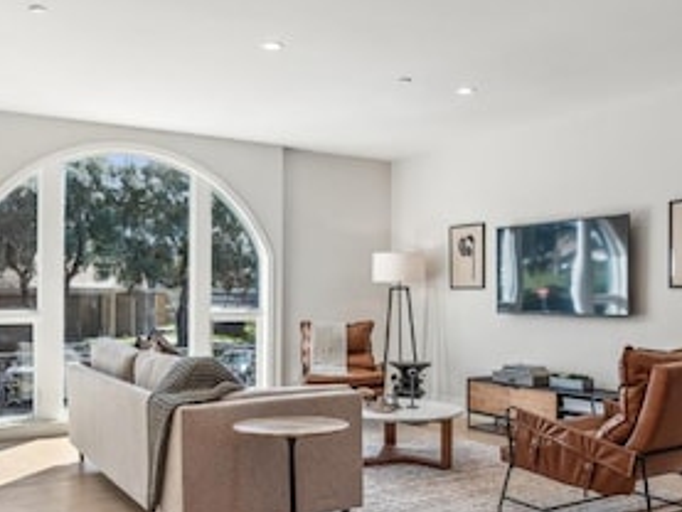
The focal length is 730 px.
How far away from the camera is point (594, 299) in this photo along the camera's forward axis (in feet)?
18.4

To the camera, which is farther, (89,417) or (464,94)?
(464,94)

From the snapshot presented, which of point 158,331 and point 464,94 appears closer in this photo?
point 464,94

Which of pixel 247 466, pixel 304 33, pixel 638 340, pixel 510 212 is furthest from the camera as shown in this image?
pixel 510 212

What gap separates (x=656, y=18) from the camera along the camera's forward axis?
4009 millimetres

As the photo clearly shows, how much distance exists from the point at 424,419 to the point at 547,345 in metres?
1.95

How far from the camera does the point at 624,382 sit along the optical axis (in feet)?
11.6

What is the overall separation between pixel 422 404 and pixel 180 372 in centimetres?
222

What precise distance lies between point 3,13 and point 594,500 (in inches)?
163

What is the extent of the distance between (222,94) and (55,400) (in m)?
2.88

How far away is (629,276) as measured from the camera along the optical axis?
17.8ft

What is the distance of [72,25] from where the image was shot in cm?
396

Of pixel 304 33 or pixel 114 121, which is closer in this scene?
pixel 304 33

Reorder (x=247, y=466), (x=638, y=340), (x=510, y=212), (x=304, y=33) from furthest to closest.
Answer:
1. (x=510, y=212)
2. (x=638, y=340)
3. (x=304, y=33)
4. (x=247, y=466)

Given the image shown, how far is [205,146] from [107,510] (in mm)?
3763

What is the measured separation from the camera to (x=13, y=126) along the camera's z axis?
584cm

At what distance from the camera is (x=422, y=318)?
296 inches

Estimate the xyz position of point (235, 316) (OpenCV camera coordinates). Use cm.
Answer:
(-104, 60, 697)

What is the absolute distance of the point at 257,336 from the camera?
7.14m

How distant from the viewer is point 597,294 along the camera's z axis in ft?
18.4

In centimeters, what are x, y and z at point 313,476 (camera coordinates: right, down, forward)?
(-14, 107, 344)

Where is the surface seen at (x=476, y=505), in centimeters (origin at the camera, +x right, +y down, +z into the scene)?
(74, 139, 396)

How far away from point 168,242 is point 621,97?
3962 mm
